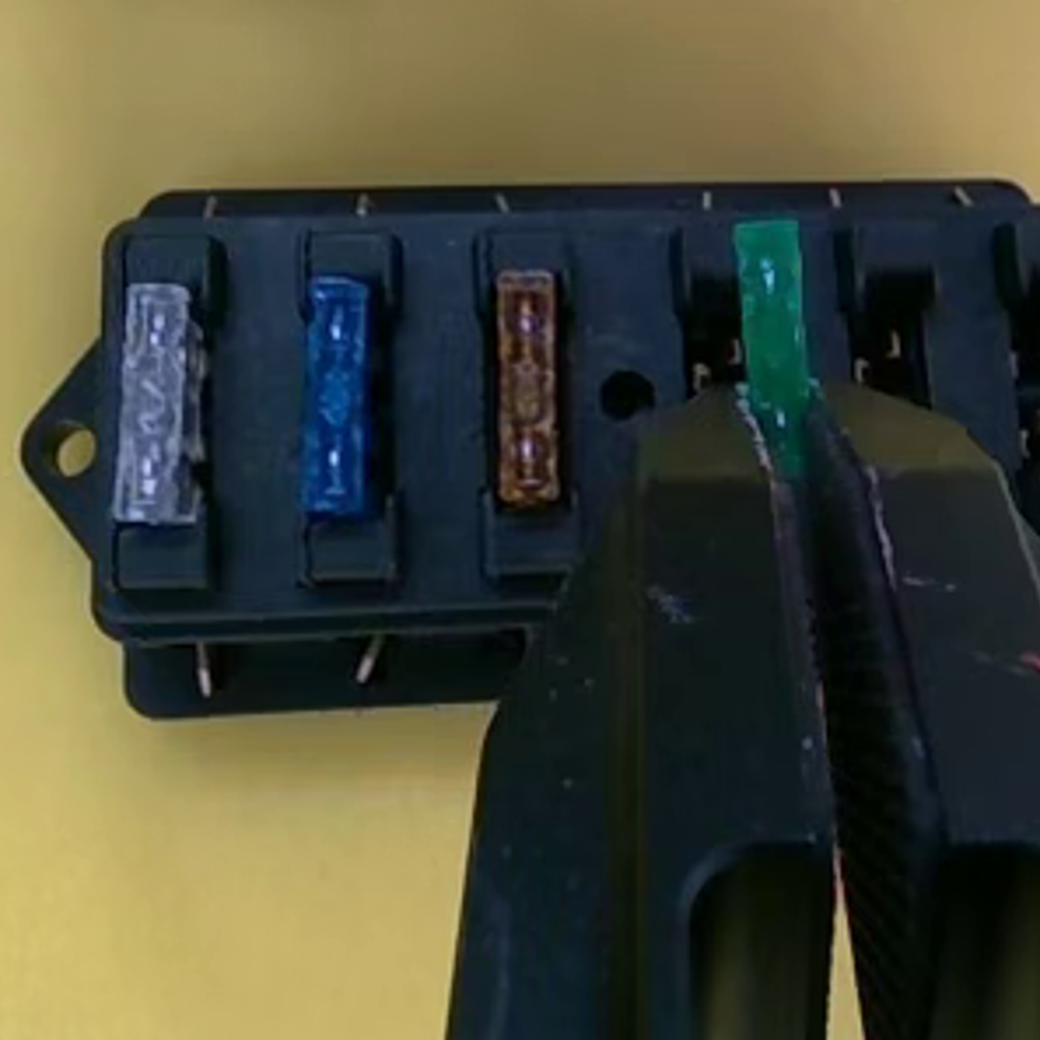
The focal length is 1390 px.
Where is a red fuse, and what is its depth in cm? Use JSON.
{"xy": [530, 481], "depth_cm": 11.5}
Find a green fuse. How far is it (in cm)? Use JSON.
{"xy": [779, 383], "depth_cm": 10.3}
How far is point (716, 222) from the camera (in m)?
0.123
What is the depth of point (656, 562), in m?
0.070
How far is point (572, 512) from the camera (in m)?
0.116
